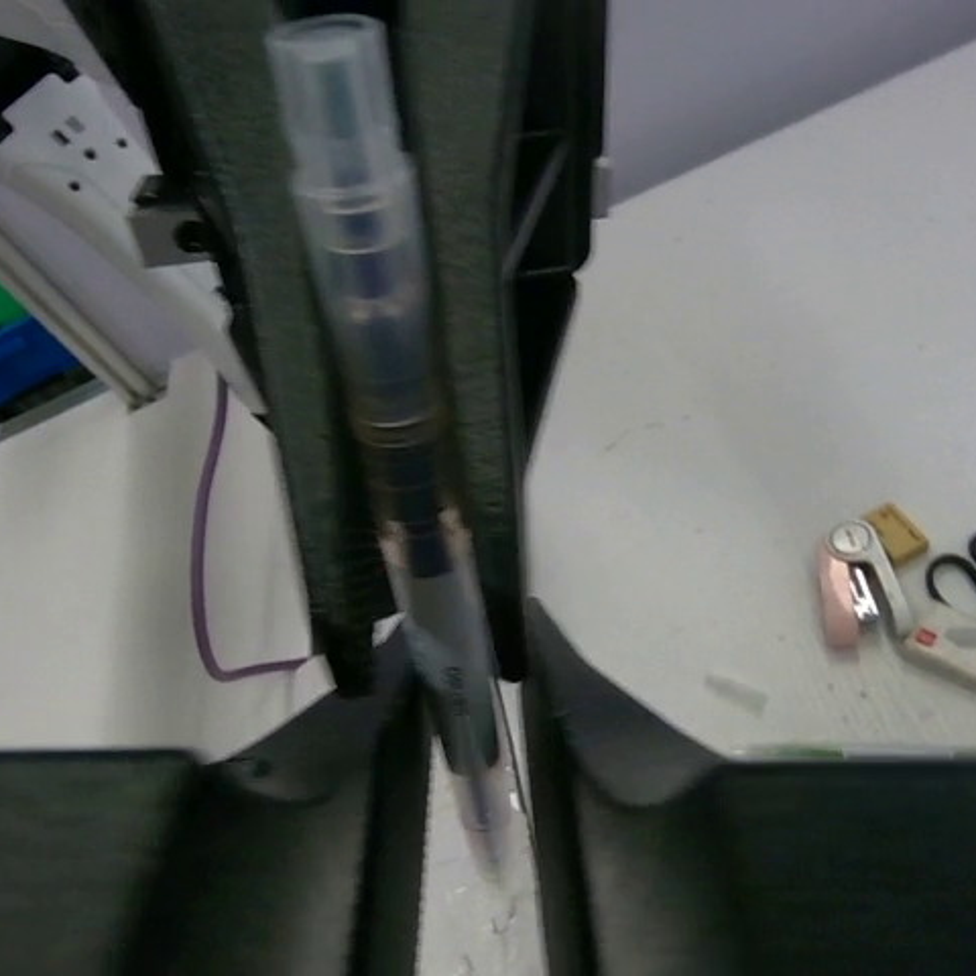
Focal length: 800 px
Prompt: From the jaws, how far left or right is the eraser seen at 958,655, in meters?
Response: It comes to 0.231 meters right.

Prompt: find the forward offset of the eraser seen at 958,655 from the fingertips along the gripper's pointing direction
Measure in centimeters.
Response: 10.7 centimeters from the fingertips.

